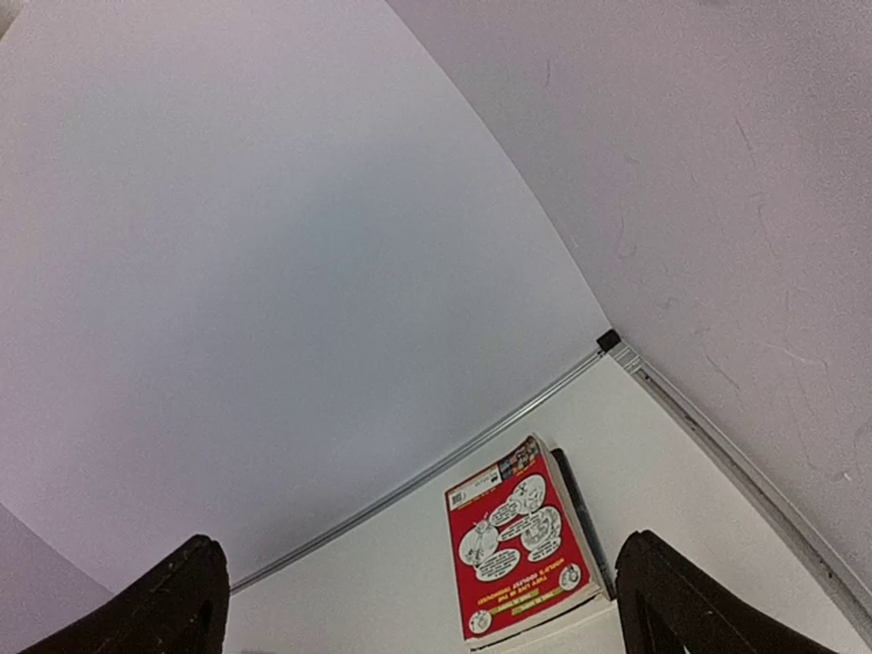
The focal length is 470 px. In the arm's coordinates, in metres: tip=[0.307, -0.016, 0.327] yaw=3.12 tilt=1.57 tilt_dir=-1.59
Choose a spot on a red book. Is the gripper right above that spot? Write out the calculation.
Red book: at (523, 540)
Going straight down, the gripper lands: below the picture
Gap right in the picture ≈ -0.088 m
Gap up in the picture ≈ 0.207 m
Picture right, in the arm's axes = (cos(yaw), sin(yaw)) = (cos(3.12), sin(3.12)) = (-1.000, 0.022)
Picture up, in the arm's axes = (-sin(yaw), cos(yaw)) = (-0.022, -1.000)
Move = gap right × picture right + gap up × picture up = -0.088 × (-1.000, 0.022) + 0.207 × (-0.022, -1.000) = (0.083, -0.209) m
Goal = tip + move = (0.307, -0.016) + (0.083, -0.209) = (0.390, -0.225) m
Distance to move = √(0.083² + (-0.209)²) = 0.225 m
Lined up (within 0.02 m)? 0.225 ≥ 0.02, so no
